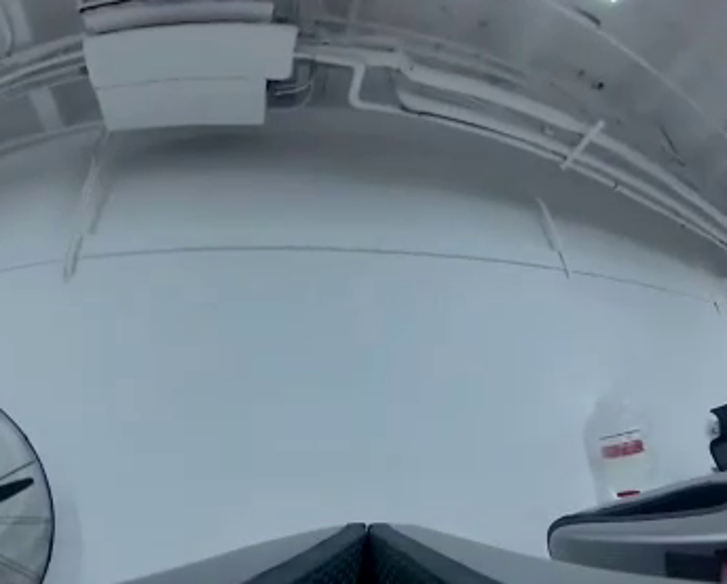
Prompt: Please identify which of pixel 85,248 and pixel 590,530 is nearest the camera.
a) pixel 85,248 b) pixel 590,530
Response: b

Prompt: Where along the depth axis is pixel 474,322, counting from the camera?
a) 139 cm b) 266 cm c) 512 cm
Response: a

Prompt: How much extra distance from the camera does pixel 611,250 have compared with pixel 379,343?
a) 164 cm b) 319 cm c) 85 cm
Response: c

